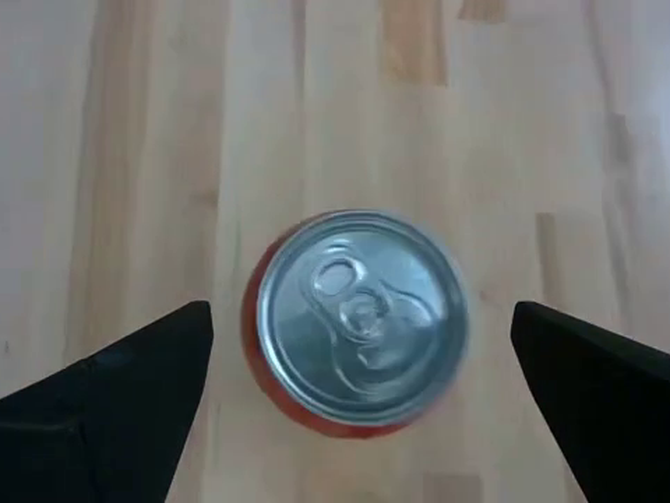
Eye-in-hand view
**How far are the fingers' ends from the can at x=356, y=316? Tell me briefly.**
Something like 0.2 in.

